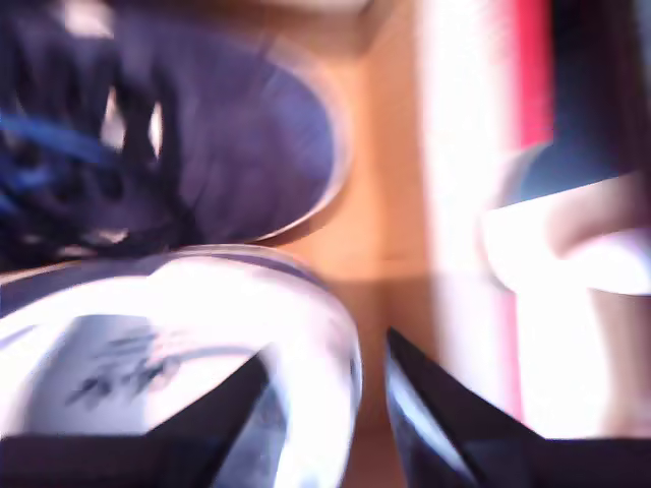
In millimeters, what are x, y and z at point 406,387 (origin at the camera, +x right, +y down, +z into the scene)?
(17, 32, 104)

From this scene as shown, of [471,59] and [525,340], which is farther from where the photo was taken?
[525,340]

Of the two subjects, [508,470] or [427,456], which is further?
[427,456]

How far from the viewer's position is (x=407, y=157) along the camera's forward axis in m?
0.196

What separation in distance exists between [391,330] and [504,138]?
6.5 cm

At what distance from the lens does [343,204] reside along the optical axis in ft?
0.754

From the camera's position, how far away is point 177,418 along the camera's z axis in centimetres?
8.4

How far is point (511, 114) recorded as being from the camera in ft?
0.431

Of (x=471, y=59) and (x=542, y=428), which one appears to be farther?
(x=542, y=428)

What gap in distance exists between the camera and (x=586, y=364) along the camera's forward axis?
10.97 inches

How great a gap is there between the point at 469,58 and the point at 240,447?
0.417ft

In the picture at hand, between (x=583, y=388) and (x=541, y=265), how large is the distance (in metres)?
0.080

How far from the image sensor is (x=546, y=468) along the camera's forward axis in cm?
5.3

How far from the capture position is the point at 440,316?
7.24 inches

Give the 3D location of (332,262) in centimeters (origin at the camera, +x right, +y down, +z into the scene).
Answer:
(0.0, 0.9, 22.7)

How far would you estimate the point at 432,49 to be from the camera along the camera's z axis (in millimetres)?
164

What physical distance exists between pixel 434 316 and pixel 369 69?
0.401 feet
